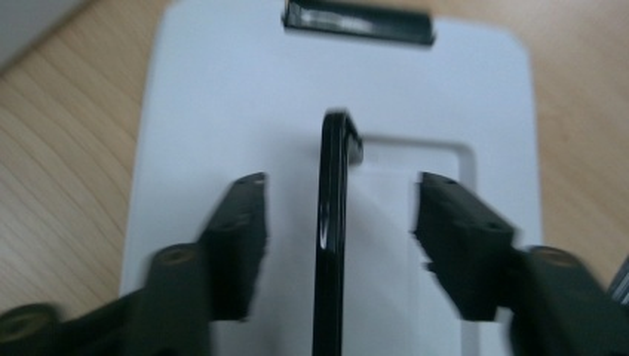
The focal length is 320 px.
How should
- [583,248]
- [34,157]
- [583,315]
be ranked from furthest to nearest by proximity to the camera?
[583,248] > [34,157] > [583,315]

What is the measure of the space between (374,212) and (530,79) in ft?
0.385

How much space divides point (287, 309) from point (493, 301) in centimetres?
8.9

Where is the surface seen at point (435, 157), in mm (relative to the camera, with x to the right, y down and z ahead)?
(63, -10, 168)

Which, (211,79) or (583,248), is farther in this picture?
(583,248)

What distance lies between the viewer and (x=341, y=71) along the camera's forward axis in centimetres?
16.4

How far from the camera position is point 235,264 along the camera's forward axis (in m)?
0.072

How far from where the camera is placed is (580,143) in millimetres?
186

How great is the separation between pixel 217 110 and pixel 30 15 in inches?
3.89

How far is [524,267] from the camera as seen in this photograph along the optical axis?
6.5 cm

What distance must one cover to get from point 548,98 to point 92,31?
248 millimetres

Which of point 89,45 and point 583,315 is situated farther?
point 89,45

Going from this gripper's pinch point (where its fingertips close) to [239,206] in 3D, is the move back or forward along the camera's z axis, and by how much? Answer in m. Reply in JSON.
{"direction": "back", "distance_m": 0.031}

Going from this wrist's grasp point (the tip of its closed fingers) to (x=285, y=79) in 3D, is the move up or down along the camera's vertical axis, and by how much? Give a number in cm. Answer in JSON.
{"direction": "up", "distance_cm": 5.5}

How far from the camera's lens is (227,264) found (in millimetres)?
72

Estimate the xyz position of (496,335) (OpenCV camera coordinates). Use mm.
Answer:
(83, 73, 146)

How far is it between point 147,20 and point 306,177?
0.367ft

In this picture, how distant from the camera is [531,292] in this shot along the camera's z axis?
0.199 feet

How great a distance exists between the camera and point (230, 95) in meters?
0.156

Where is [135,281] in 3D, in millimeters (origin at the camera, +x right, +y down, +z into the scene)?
(-79, 46, 142)

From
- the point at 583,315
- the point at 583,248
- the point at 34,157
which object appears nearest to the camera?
the point at 583,315

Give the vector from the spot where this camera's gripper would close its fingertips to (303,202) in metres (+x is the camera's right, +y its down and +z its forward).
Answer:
(-0.014, 0.005, 0.038)

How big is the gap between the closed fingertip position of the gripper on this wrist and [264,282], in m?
0.055

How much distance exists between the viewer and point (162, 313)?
52 millimetres

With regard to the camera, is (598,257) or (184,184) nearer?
(184,184)

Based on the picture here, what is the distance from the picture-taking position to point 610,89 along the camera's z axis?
19.4 cm

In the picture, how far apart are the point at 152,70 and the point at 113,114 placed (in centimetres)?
2.8
